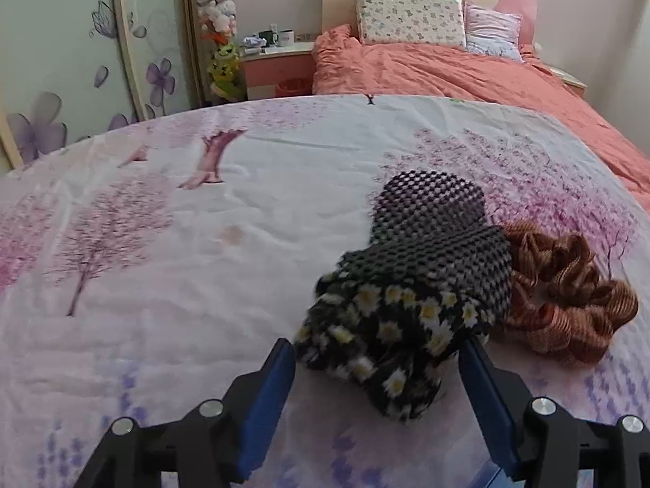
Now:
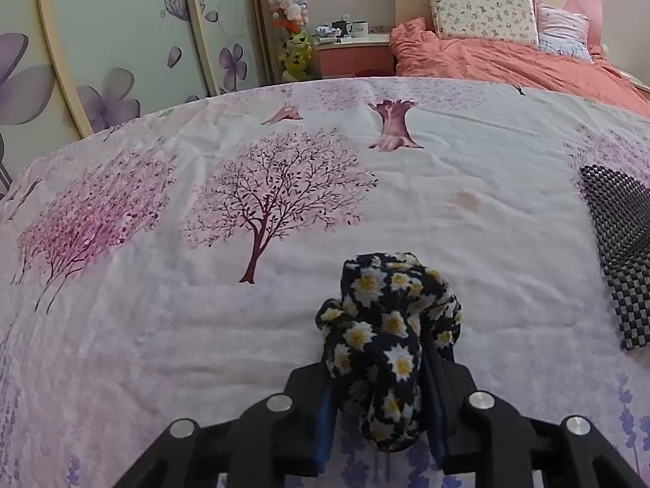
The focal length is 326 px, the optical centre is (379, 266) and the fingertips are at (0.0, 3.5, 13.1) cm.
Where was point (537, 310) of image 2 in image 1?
[256, 343]
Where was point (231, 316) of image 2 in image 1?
[59, 341]
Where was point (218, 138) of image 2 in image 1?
[84, 183]
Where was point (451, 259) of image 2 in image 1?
[198, 294]
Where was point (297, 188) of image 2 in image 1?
[116, 233]
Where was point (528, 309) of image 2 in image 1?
[246, 343]
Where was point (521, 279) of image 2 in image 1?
[251, 312]
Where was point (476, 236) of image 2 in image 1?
[228, 270]
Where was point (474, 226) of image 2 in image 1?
[229, 260]
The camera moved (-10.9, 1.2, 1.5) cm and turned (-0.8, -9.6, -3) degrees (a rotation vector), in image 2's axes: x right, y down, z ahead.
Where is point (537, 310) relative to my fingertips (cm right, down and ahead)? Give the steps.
Match in image 1: (256, 343)
Lens distortion: too large to triangulate
Depth ≈ 13.9 cm
Right of the camera ≈ 7.4 cm
Down from the camera ≈ 2.1 cm
From the fingertips = (right, down, depth) - fingertips = (7.4, 2.1, 13.9) - (0.0, 3.5, 13.1) = (7.4, -1.4, 0.8) cm
Between the fingers? no
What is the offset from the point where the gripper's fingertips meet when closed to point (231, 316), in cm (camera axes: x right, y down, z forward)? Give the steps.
Match in image 1: (59, 341)
Lens distortion: too large to triangulate
Depth ≈ 13.9 cm
Right of the camera ≈ -6.9 cm
Down from the camera ≈ 2.3 cm
From the fingertips = (right, down, depth) - fingertips = (-6.9, 2.3, 13.9) - (0.0, 3.5, 13.1) = (-6.9, -1.2, 0.8) cm
Between the fingers? no
